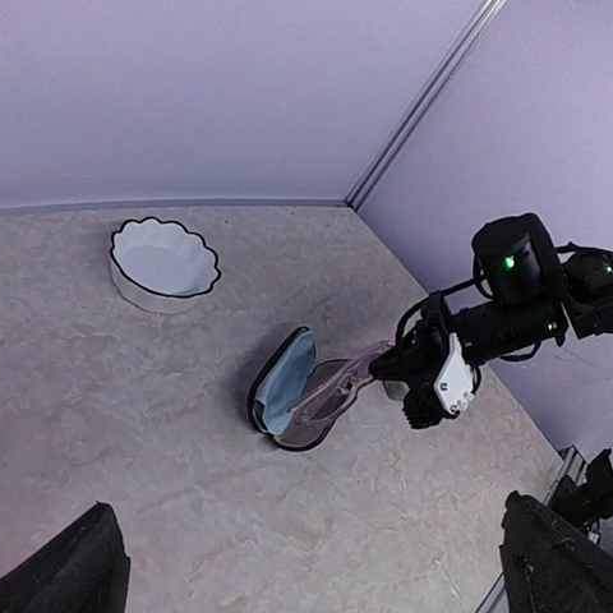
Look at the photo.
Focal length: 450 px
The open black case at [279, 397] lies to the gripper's left.
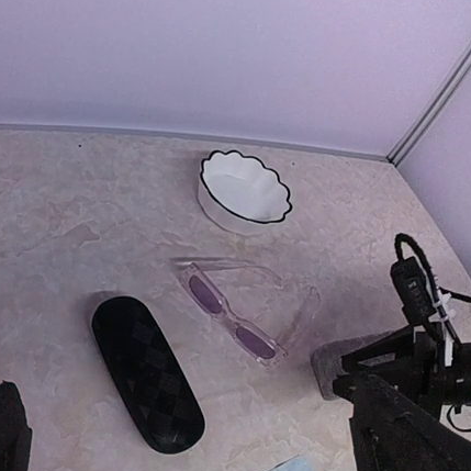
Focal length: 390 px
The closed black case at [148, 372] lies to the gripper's left.
